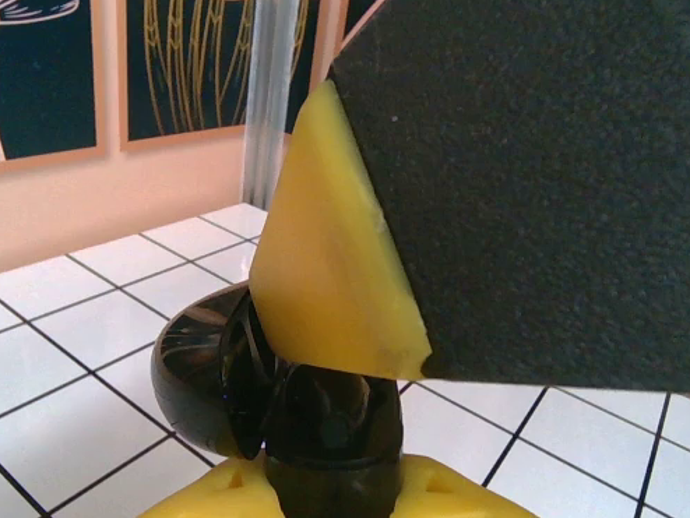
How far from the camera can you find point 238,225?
30.10 inches

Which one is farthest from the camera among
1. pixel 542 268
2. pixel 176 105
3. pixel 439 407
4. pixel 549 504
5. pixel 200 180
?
pixel 200 180

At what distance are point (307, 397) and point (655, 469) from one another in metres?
0.487

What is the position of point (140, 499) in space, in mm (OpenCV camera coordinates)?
(-133, 156, 343)

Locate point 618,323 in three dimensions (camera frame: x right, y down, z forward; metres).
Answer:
(0.024, 0.006, 0.049)

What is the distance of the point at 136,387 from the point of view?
437 millimetres

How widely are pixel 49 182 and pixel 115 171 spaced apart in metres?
0.084

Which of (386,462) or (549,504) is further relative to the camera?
(549,504)

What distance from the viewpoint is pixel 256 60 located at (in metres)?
0.787

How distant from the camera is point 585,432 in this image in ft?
1.593

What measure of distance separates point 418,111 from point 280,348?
41 millimetres

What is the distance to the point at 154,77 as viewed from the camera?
65.4 centimetres

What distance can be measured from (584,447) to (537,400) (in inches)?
2.46

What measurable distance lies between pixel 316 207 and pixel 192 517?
1.66 inches

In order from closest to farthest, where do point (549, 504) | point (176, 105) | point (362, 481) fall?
point (362, 481) → point (549, 504) → point (176, 105)

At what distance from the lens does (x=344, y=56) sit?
0.199 feet

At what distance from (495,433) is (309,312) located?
1.435ft

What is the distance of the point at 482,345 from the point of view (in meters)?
0.053

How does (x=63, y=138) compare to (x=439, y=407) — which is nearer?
(x=439, y=407)

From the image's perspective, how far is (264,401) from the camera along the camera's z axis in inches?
3.28

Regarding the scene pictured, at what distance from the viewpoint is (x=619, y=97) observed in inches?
1.98

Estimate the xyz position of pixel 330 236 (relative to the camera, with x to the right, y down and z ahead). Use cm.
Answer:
(-0.2, -0.2, 6.3)

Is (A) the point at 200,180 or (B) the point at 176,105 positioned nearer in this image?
(B) the point at 176,105
